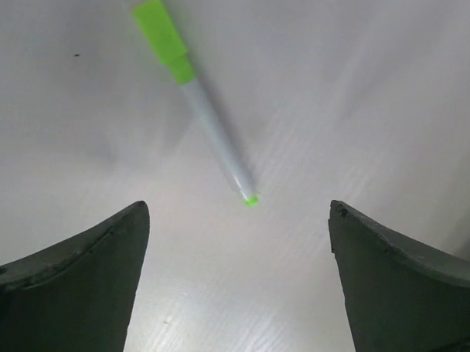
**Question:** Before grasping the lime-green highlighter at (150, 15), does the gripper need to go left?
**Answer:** yes

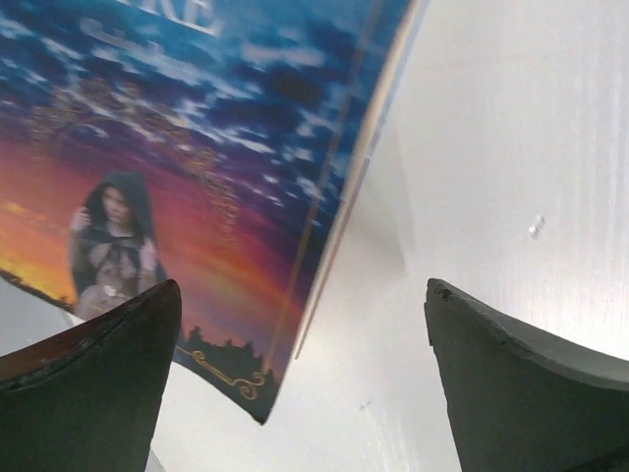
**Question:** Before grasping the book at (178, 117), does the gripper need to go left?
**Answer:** yes

